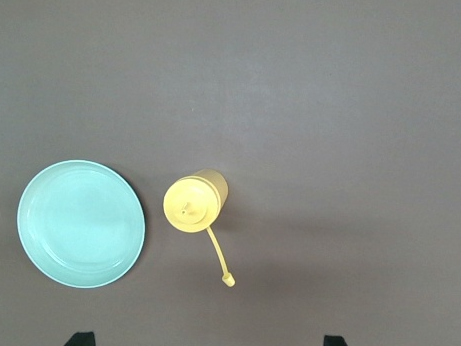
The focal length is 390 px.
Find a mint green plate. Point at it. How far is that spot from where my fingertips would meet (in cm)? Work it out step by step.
Where the fingertips would meet: pixel (212, 344), depth ≈ 16.4 cm
Mint green plate: pixel (81, 217), depth ≈ 60.1 cm
Ahead = object depth - fingertip depth = 60.1 - 16.4 = 43.7 cm
Right of the fingertips ≈ -23.3 cm
Down from the fingertips ≈ -3.8 cm
Straight-line distance = √(ahead² + right² + down²) = √(43.7² + (-23.3)² + (-3.8)²) = 49.7 cm
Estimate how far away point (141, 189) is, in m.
0.600
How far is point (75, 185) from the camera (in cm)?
59.3
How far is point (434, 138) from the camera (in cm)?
57.0
